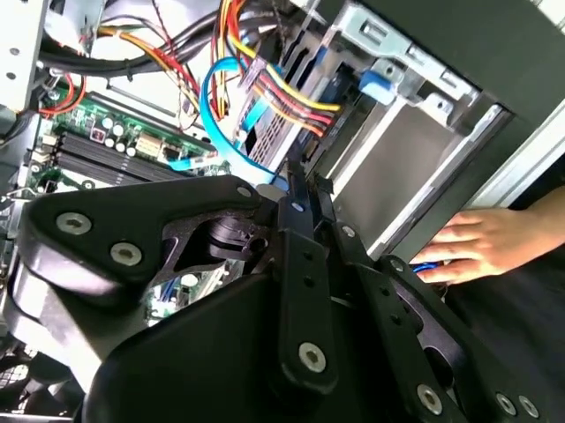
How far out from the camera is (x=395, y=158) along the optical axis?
0.26 meters

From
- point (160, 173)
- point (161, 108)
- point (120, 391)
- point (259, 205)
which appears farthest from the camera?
point (160, 173)

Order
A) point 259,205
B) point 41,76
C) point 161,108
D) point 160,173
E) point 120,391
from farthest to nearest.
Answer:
point 160,173, point 161,108, point 41,76, point 259,205, point 120,391

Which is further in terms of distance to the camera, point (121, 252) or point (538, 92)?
point (538, 92)

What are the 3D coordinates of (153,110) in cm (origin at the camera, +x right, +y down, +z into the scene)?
(-11.3, -8.8, 30.8)

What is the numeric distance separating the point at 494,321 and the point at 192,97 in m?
0.58

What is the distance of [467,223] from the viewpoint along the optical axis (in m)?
0.43

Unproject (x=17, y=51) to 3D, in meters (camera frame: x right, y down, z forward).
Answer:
(-0.104, -0.062, 0.136)

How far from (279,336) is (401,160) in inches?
8.51

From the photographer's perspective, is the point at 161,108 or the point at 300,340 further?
the point at 161,108

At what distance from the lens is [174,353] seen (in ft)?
0.20

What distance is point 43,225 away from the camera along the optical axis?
2.57 inches

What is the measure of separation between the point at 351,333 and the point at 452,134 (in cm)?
16.3

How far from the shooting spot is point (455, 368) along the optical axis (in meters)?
0.09

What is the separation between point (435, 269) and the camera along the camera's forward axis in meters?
0.44

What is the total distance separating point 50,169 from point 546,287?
0.67m

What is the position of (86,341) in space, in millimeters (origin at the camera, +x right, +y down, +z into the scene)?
(-35, 24, 62)

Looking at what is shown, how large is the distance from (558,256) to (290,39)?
0.53 metres

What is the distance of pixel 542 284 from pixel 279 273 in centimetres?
60.8

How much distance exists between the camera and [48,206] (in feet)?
0.23

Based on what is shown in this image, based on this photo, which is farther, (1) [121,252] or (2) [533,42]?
(2) [533,42]

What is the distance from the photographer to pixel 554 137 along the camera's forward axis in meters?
0.41

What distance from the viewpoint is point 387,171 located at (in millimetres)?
265
